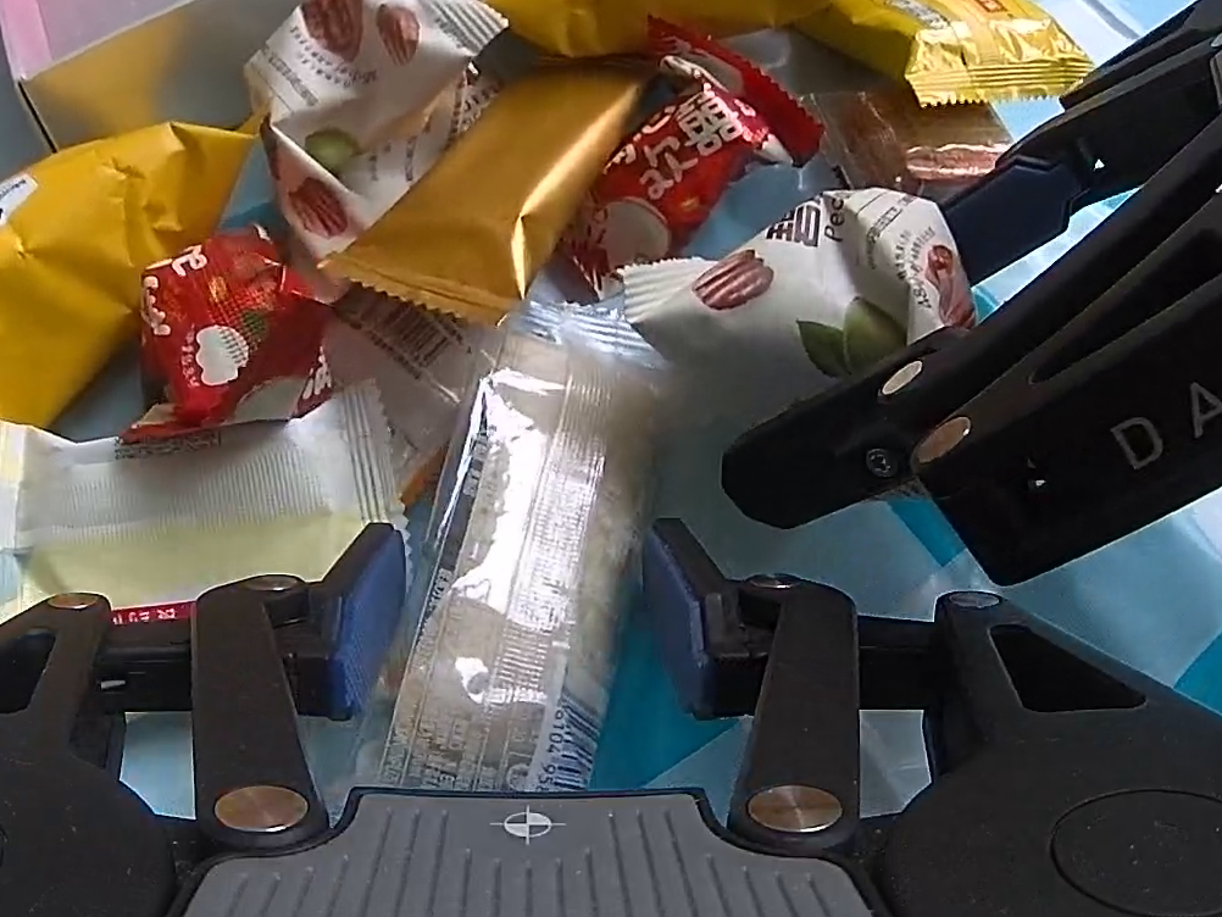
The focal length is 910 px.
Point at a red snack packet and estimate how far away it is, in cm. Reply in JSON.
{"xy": [234, 331], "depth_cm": 15.7}
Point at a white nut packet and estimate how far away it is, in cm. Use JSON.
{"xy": [146, 528], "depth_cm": 15.8}
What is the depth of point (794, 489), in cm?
13.2
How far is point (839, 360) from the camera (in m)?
0.151
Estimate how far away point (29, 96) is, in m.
0.198
